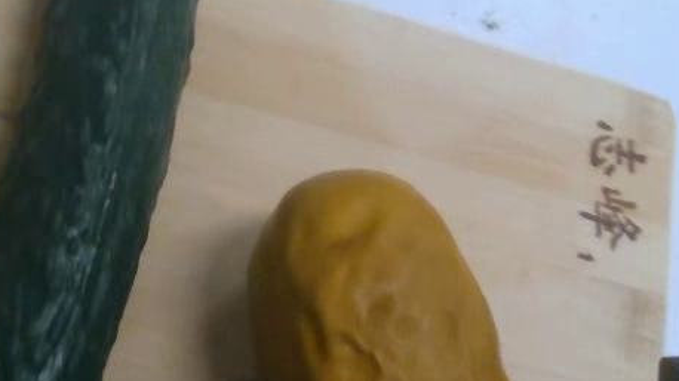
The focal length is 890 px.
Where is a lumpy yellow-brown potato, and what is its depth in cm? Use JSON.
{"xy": [389, 343], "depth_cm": 20.1}
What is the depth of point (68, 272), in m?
0.204
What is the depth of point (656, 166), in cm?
29.7
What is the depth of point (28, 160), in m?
0.213
